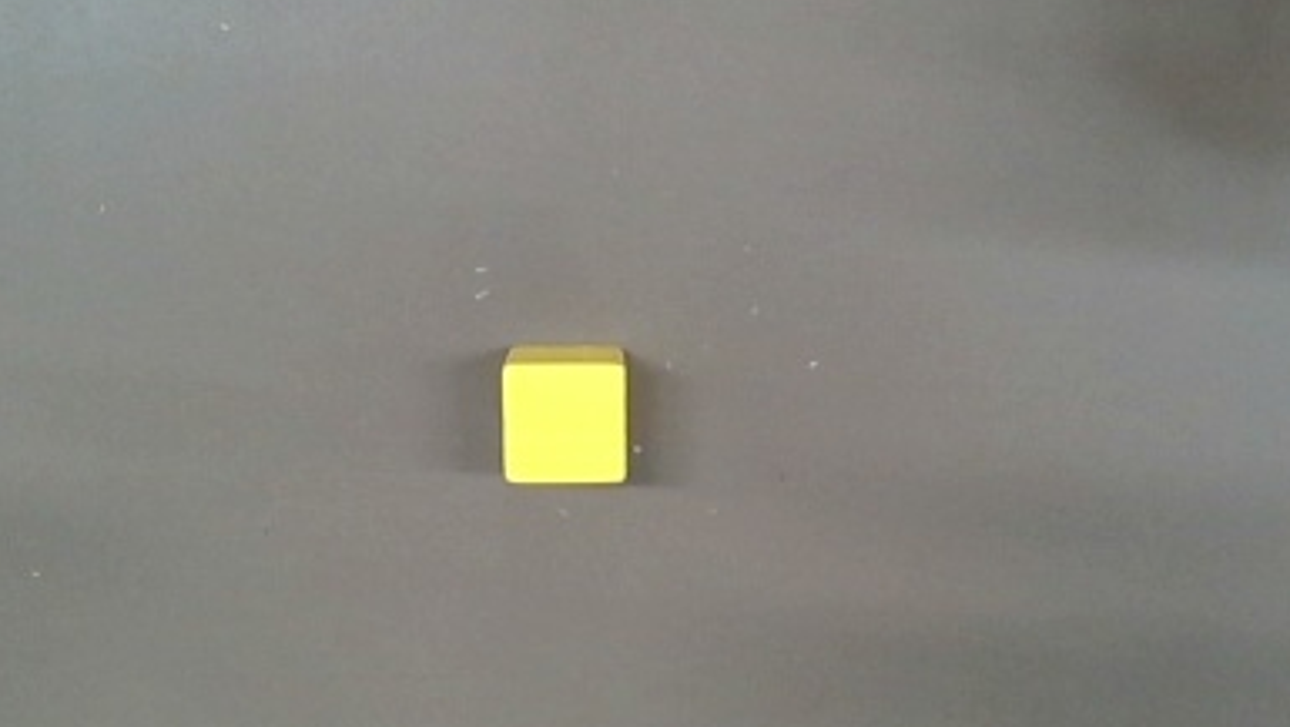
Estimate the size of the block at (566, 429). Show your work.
True size ≈ 5.6 cm
Opposite edges: (566, 346), (566, 484)
Size in the image = 484 - 346 = 138 px
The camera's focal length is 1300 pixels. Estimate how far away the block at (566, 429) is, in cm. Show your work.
Distance from the camera = focal length * true size / size in the image = 1300 * 5.6 / 138 = 52.8 cm
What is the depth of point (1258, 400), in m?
0.573
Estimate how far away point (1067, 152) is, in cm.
55.8
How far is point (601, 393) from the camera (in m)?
0.524
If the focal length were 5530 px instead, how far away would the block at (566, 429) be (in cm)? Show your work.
Distance from the camera = focal length * true size / size in the image = 5530 * 5.6 / 138 = 224.4 cm
